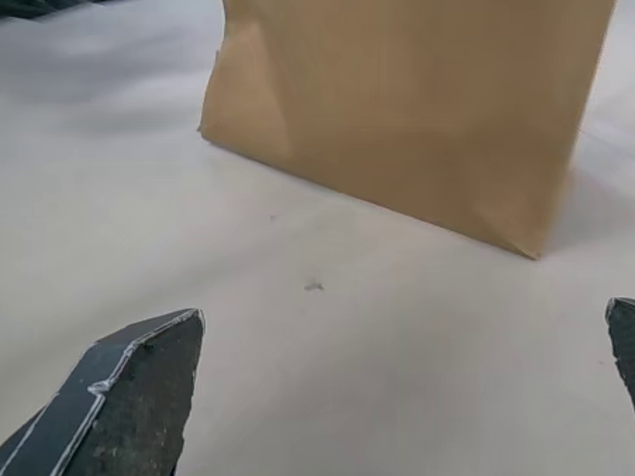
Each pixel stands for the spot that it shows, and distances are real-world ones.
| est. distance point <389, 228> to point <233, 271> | 7.0 centimetres |
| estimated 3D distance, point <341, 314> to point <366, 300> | 1.2 centimetres |
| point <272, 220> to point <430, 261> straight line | 7.3 centimetres |
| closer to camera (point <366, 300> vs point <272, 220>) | Point <366, 300> |
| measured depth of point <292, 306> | 21.5 centimetres |
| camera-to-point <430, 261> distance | 22.9 centimetres |
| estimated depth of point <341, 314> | 21.0 centimetres |
